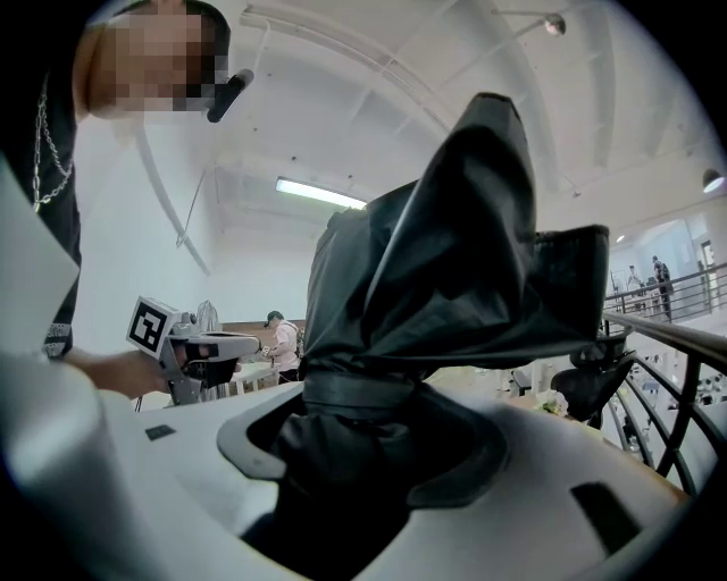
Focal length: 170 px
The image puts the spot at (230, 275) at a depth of 2.19m.
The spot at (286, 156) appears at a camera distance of 1.65m.
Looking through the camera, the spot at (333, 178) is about 2.13m away.
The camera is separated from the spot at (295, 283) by 2.78m.
